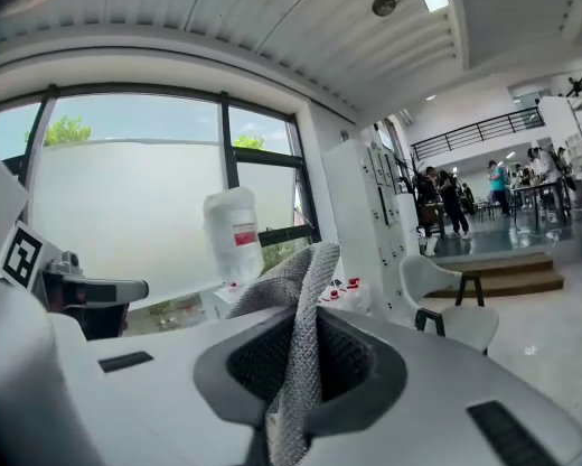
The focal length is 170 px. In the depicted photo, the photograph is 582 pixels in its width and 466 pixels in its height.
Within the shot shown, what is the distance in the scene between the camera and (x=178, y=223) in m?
1.197

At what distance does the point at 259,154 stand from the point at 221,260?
1.206 m

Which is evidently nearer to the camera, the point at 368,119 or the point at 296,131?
the point at 296,131

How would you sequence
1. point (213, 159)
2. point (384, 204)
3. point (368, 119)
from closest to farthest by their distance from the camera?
point (213, 159) → point (384, 204) → point (368, 119)

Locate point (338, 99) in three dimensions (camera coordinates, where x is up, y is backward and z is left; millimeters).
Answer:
(1946, -1991, -658)

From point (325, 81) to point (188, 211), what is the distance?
7.042 ft

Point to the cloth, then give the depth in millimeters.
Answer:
[300, 316], 88 millimeters

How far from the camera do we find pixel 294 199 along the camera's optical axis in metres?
1.921

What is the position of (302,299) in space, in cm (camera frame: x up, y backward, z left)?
(-3.8, -9.3, -0.6)

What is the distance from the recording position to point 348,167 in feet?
4.849

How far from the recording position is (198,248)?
128.0cm

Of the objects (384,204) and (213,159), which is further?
(384,204)

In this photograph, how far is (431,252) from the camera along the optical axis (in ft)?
6.817

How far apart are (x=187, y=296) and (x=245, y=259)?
0.809m

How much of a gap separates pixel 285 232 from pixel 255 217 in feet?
2.640

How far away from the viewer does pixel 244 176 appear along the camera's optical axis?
154.8 cm

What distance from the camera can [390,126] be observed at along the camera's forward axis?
164.55 inches

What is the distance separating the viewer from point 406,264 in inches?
32.97
